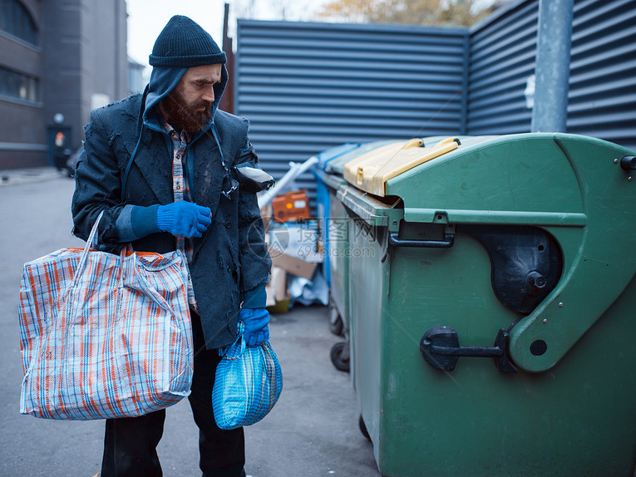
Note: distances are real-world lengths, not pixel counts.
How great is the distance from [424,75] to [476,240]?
4.36 metres

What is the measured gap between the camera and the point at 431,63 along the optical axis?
5.96 metres

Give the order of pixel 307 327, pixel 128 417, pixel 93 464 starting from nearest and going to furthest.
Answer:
pixel 128 417 → pixel 93 464 → pixel 307 327

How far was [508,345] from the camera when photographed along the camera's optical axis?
2.04 meters

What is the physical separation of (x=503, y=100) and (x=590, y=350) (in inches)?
143

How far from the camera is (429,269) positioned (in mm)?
2063

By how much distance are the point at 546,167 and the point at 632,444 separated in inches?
45.1

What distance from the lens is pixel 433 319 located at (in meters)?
2.08

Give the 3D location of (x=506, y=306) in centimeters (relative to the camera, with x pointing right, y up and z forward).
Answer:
(72, -26, 206)

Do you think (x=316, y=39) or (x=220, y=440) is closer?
(x=220, y=440)

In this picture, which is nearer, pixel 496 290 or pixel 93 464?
pixel 496 290

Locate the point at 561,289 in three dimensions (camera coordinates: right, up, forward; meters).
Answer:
(0.89, -0.19, 1.99)

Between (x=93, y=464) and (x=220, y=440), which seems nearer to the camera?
(x=220, y=440)

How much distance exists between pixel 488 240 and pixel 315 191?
407cm

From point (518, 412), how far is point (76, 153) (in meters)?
24.1

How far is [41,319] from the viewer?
168 cm

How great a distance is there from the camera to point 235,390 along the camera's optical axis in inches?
75.6

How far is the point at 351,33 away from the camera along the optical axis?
5914 millimetres

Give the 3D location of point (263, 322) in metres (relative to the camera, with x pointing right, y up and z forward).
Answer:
(-0.21, -0.32, 2.07)

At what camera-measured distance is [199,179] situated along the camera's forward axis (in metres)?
1.93

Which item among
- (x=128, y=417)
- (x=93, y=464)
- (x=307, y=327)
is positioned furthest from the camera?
(x=307, y=327)

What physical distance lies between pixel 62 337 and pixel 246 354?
640 mm

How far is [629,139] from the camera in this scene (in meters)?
3.51
